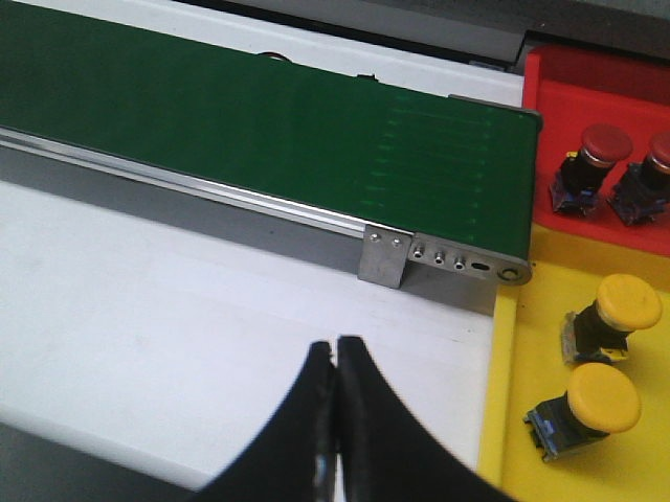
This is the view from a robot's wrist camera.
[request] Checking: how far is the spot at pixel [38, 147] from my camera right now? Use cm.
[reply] Roughly 38.9 centimetres from the viewpoint.
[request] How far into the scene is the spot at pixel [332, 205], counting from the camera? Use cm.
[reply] The spot at pixel [332, 205] sits about 35.9 centimetres away.
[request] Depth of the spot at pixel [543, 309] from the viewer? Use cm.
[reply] It's 39.4 centimetres away.
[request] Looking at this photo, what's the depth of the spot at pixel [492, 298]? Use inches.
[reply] It's 15.8 inches away.
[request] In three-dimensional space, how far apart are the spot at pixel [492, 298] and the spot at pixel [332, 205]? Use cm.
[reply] Estimated: 14.9 centimetres.
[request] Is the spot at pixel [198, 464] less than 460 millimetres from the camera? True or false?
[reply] True.
